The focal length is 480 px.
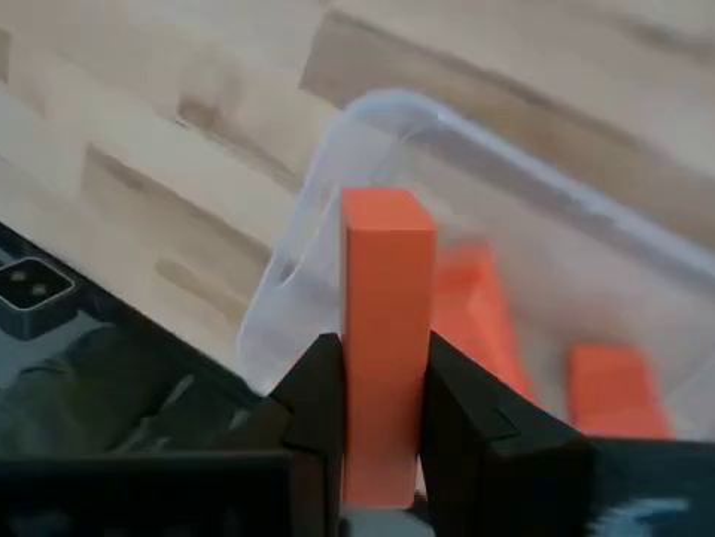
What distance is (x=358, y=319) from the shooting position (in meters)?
0.083

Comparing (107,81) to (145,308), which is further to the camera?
(145,308)

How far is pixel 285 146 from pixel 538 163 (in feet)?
0.415

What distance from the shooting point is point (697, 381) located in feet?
0.769

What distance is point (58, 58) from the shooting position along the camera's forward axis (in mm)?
283

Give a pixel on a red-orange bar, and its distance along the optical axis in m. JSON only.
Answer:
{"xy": [386, 299], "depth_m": 0.081}

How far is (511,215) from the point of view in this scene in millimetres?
235

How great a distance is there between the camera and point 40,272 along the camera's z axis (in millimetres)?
316

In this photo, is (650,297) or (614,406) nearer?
(614,406)

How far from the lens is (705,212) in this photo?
0.696ft

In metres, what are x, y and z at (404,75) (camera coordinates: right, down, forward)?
(0.022, -0.091, 0.229)

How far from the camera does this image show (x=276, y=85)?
0.817 feet

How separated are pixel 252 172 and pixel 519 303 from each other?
15.8cm

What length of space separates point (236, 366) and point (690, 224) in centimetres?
25.9

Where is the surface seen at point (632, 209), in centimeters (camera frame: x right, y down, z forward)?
(12.1, -2.6, 22.0)

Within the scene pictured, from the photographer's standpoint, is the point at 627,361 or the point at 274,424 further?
the point at 627,361

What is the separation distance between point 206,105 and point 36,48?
0.125 m

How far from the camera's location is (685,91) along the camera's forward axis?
20.1 cm
